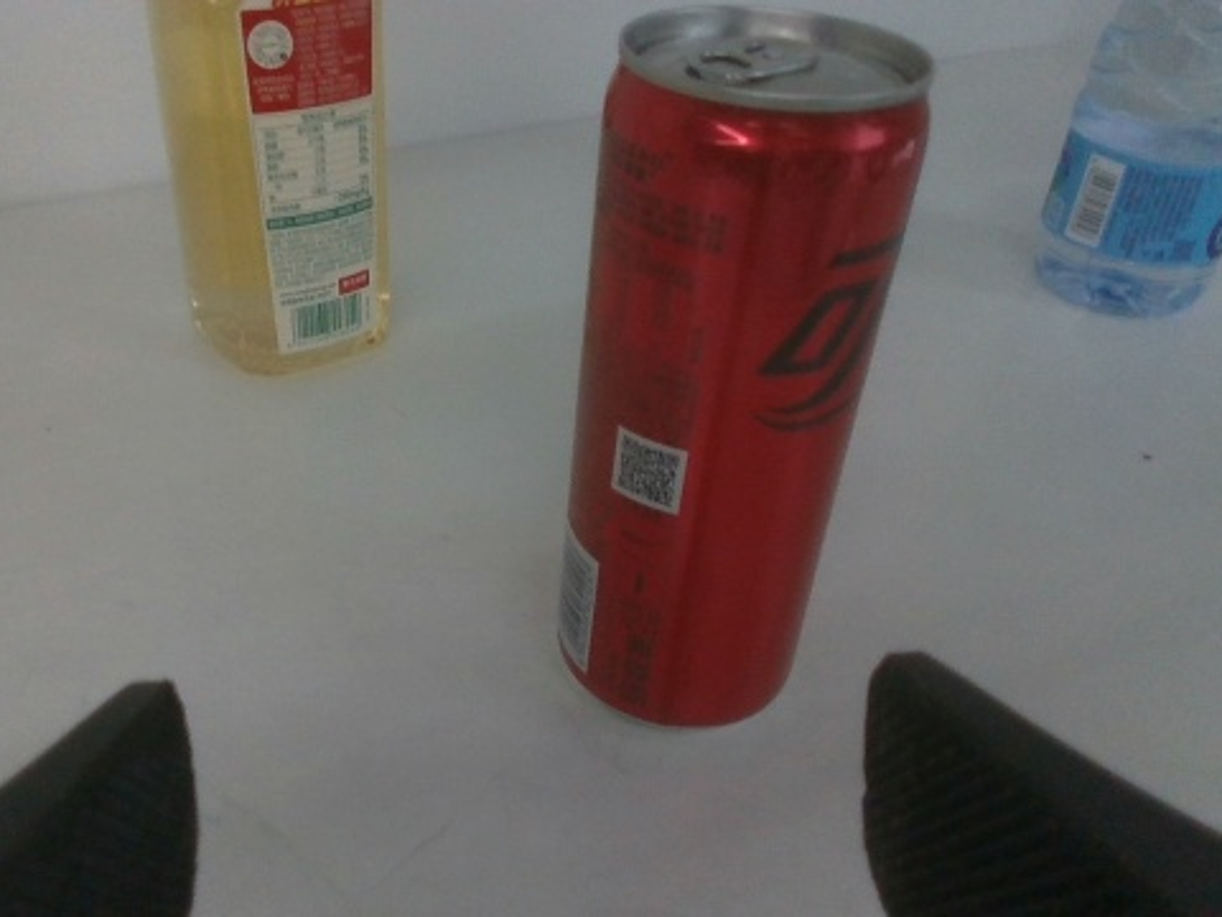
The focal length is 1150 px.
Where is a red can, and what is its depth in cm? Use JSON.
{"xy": [767, 110], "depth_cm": 17.7}
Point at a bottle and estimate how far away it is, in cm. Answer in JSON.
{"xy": [1179, 103], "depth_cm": 39.7}
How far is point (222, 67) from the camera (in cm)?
32.6
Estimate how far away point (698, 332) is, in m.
0.199
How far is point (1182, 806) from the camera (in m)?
0.254
